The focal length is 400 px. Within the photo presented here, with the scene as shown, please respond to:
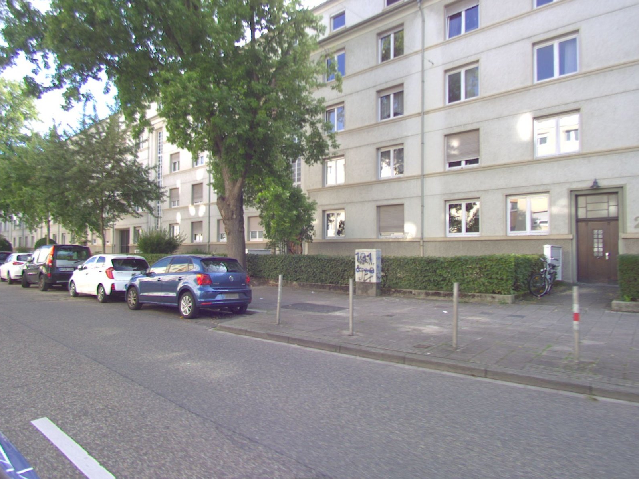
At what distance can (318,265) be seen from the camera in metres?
13.9

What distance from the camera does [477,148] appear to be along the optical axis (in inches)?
708

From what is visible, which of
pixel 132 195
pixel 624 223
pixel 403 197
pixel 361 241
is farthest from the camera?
pixel 132 195

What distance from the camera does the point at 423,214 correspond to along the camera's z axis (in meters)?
19.3

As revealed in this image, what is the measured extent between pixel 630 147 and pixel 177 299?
51.9 feet

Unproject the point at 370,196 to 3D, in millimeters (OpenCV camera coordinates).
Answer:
(2684, -2236, 21255)

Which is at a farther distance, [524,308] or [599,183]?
[599,183]

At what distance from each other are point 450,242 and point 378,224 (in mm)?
4022

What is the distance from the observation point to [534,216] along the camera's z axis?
16.5 metres

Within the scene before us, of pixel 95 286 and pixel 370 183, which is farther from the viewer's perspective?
pixel 370 183

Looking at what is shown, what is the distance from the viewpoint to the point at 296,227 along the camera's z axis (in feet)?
55.7

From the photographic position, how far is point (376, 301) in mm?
10936

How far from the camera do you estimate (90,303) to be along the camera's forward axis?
38.3ft

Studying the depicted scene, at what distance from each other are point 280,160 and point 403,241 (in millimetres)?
8952

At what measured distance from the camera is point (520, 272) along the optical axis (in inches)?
414

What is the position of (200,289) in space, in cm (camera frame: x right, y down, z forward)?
(-260, 107, 863)

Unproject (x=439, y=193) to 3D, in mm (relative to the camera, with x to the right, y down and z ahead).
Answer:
(5593, -2108, 18832)

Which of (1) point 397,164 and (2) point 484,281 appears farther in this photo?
(1) point 397,164

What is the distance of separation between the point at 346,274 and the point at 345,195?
972 centimetres

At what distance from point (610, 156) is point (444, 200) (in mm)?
6278

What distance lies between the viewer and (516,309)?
912 centimetres

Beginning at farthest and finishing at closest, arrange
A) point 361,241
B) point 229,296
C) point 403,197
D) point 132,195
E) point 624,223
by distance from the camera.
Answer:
point 132,195 > point 361,241 > point 403,197 > point 624,223 > point 229,296

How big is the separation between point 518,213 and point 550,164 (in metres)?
2.18
